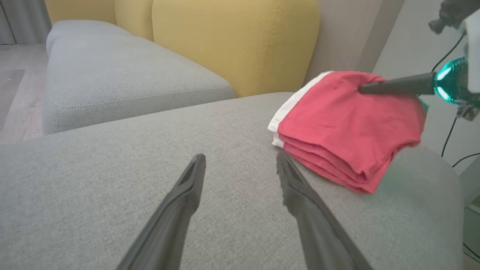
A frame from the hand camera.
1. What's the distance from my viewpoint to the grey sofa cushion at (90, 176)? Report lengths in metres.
Around 0.192m.
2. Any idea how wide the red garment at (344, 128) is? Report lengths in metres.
I'd estimate 0.153m.
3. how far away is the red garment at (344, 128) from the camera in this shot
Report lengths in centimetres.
Depth: 23.7cm.
